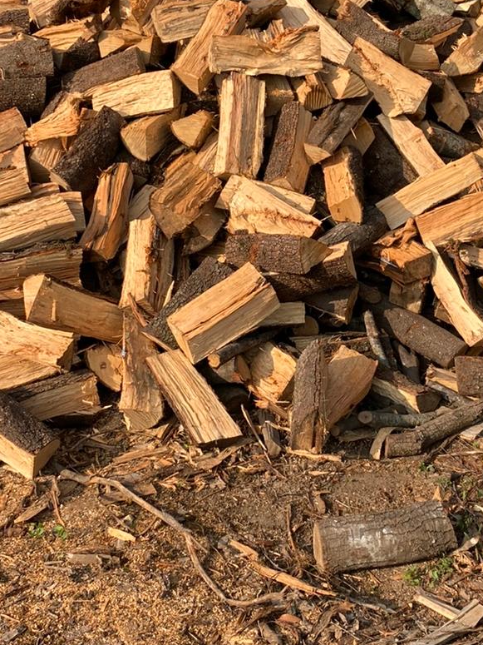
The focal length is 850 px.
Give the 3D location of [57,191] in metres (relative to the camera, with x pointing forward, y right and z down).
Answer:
(4.32, -0.93, -0.67)

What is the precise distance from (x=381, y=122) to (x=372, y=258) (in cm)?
81

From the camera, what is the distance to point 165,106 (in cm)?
447

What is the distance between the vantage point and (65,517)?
3461mm

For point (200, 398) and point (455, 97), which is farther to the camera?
point (455, 97)

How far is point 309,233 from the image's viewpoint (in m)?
4.05

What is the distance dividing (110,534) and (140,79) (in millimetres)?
2414

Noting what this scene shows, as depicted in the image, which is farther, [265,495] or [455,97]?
[455,97]

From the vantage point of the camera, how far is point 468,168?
4.37 m

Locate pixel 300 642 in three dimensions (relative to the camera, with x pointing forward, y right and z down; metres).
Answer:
(2.88, 0.20, 1.06)

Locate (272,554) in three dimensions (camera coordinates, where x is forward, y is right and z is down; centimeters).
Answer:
(324, 12, 87)

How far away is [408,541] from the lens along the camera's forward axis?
316cm

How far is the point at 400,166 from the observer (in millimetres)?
4586

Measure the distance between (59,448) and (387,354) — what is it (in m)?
1.61

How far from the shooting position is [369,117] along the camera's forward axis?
186 inches

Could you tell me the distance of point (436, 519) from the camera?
10.5 feet

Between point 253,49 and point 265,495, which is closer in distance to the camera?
point 265,495

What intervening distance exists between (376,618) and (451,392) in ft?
4.52

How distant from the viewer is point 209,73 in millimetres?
4469

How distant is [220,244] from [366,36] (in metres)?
1.51

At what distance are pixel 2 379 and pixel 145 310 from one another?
732 millimetres
